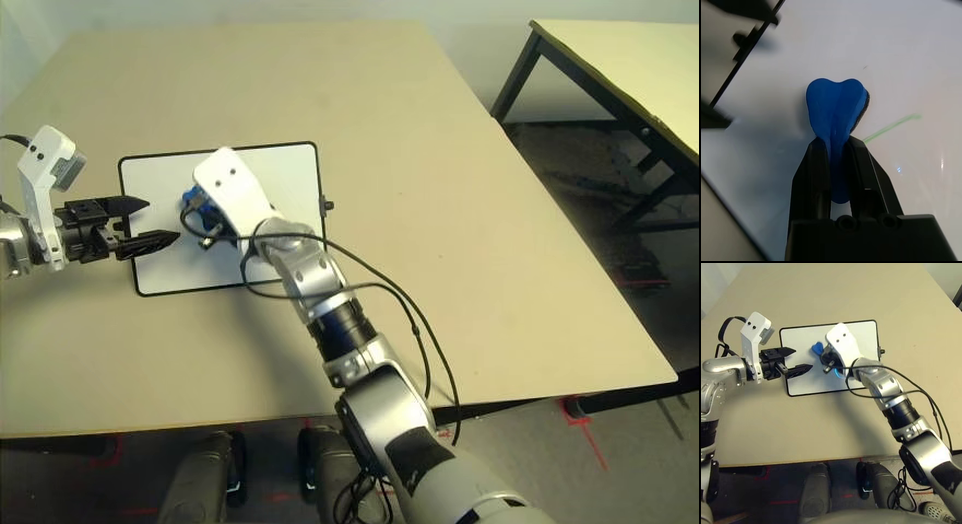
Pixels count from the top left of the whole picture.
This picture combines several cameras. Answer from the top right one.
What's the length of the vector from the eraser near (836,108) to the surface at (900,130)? 0.064 m
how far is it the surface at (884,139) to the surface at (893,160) 0.017 m
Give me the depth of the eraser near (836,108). 0.130 m
